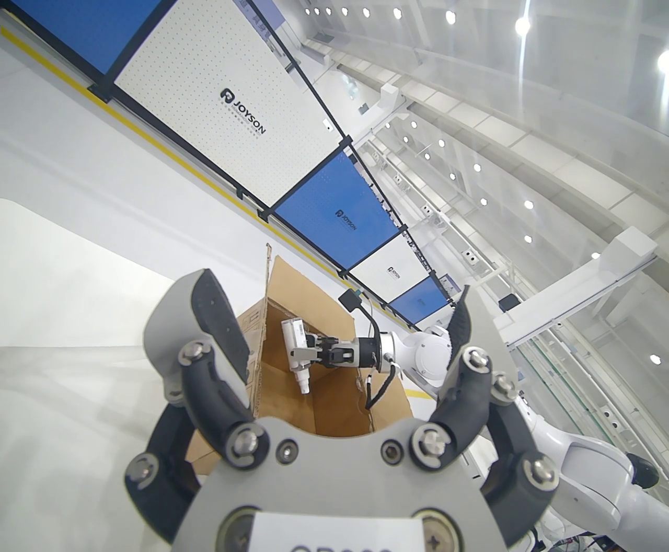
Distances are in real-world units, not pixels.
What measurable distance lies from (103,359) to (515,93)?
34.646ft

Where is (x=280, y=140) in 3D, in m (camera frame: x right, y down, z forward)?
(-0.524, -1.188, 2.151)

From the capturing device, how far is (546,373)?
8177mm

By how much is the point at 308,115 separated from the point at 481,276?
8.04 metres

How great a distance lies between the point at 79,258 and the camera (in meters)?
0.38

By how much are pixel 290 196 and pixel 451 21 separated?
29.948ft

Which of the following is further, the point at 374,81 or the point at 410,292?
the point at 374,81

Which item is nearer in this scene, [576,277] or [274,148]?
[274,148]

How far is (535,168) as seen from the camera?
745.8cm

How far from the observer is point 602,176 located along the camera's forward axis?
6.23m

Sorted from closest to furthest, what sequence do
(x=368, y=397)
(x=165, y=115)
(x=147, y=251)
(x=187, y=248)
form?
(x=368, y=397)
(x=147, y=251)
(x=187, y=248)
(x=165, y=115)

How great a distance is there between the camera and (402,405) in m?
0.59

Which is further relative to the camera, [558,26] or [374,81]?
[374,81]

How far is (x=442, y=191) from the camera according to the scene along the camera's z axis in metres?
9.85

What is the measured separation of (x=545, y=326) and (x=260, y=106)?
8.18 m

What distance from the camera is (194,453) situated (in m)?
0.33

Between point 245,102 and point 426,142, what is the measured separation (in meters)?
10.28

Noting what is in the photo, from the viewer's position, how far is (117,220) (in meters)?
1.19

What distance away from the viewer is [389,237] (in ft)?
11.31

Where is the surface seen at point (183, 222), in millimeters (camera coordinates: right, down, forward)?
(-1018, -348, 1587)

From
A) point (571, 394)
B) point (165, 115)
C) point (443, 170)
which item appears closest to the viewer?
point (165, 115)

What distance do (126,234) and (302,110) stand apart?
1627 mm

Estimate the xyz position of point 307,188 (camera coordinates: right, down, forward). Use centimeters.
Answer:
(-33.4, -90.2, 256.2)
